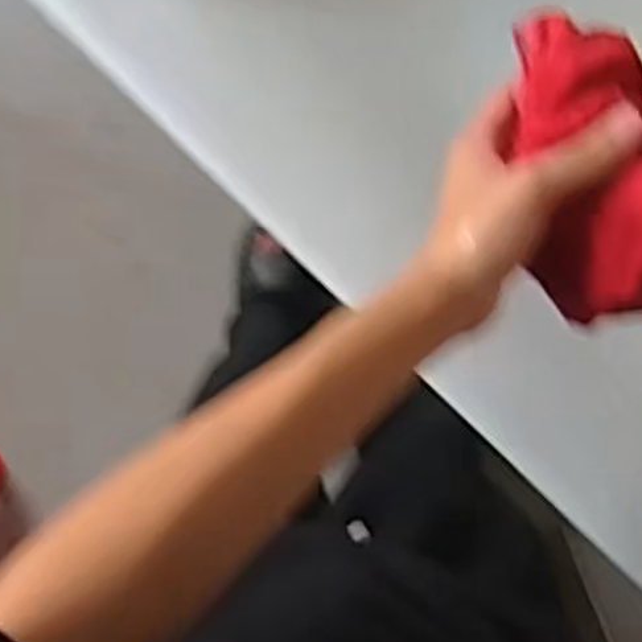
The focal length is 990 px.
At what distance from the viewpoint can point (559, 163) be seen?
0.46 meters

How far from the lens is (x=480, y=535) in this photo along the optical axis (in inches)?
27.30

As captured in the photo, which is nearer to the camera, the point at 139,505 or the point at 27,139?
the point at 139,505

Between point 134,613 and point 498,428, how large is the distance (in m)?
0.32

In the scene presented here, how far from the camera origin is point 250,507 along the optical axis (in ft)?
1.46

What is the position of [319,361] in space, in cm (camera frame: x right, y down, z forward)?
(0.0, 1.8, 45.1)

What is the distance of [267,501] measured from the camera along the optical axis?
453 mm

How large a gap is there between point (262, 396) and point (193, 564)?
3.03 inches

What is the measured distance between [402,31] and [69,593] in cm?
48.9

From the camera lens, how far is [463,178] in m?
0.49

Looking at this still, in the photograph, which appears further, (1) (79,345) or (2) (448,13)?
(1) (79,345)

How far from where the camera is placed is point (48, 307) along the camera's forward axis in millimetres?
1594

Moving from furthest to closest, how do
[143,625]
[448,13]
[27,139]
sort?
1. [27,139]
2. [448,13]
3. [143,625]

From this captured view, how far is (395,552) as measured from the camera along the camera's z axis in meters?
0.62

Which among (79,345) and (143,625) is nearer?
(143,625)

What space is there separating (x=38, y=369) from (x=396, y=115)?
1.01 metres

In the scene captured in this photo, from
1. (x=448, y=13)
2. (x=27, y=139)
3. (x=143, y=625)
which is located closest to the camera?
(x=143, y=625)

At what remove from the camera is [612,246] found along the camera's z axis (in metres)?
0.47

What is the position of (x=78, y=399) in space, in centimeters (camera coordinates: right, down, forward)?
(-37.1, 12.3, 158.6)

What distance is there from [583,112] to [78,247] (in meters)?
1.20

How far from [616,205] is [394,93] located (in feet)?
1.02

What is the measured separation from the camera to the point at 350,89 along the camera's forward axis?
0.74 m

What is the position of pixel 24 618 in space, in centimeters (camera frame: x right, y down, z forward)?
(-10.9, 11.1, 38.2)
